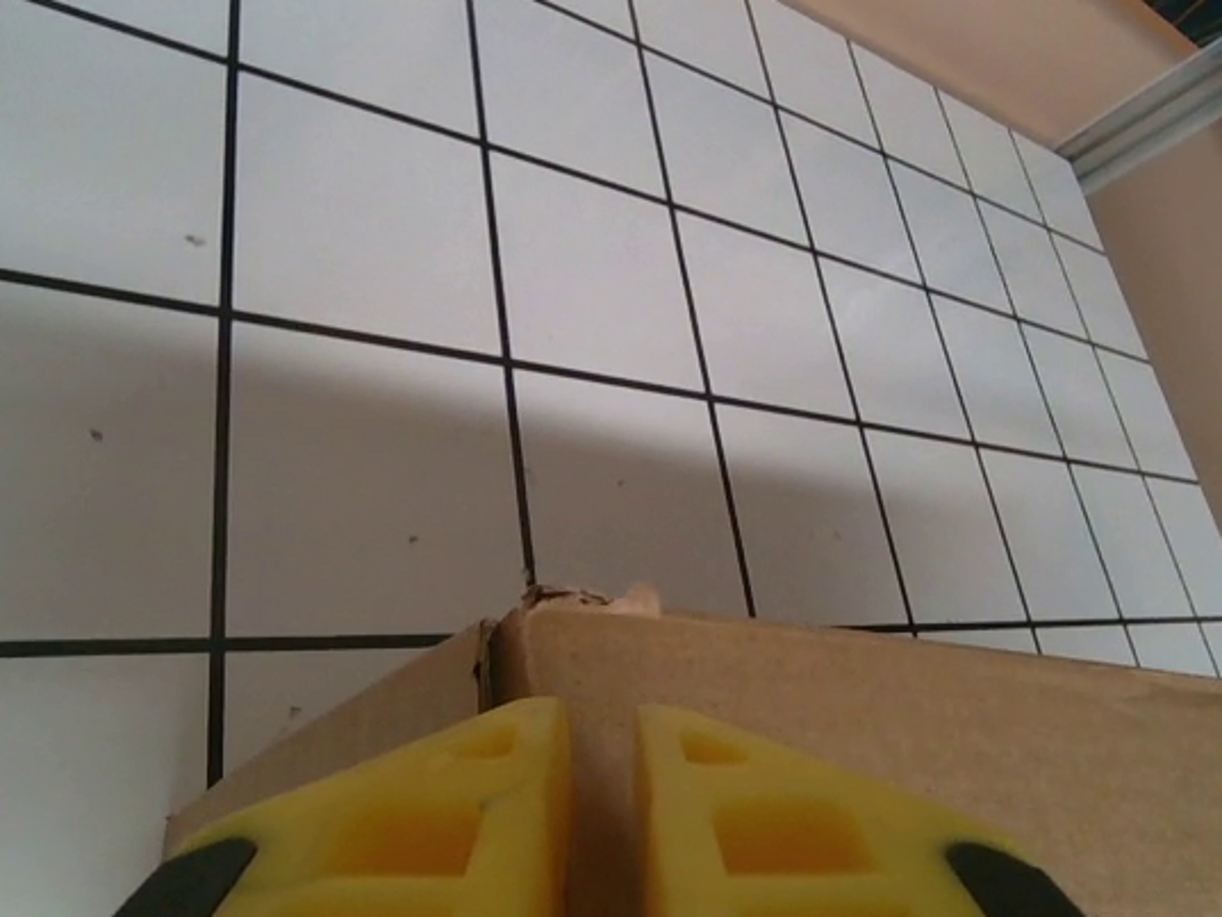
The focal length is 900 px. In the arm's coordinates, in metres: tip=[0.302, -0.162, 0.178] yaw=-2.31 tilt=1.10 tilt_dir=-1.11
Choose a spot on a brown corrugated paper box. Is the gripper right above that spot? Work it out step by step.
Brown corrugated paper box: at (1159, 790)
Going straight down, the gripper lands at: (564, 755)
Offset right in the image ≈ 0.147 m
Offset up in the image ≈ 0.007 m (measured in the arm's xy plane; from this camera angle, the point appears below the landing spot)
Image right, in the arm's axes = (cos(yaw), sin(yaw)) = (cos(-2.31), sin(-2.31)) = (-0.674, -0.739)
Image up, in the arm's axes = (-sin(yaw), cos(yaw)) = (0.739, -0.674)
Move = offset right × image right + offset up × image up = 0.147 × (-0.674, -0.739) + 0.007 × (0.739, -0.674) = (-0.094, -0.113) m
Target = tip + move = (0.302, -0.162) + (-0.094, -0.113) = (0.208, -0.275) m
Distance to move = √((-0.094)² + (-0.113)²) = 0.147 m
Lined up (within 0.02 m)? 0.147 ≥ 0.02, so no
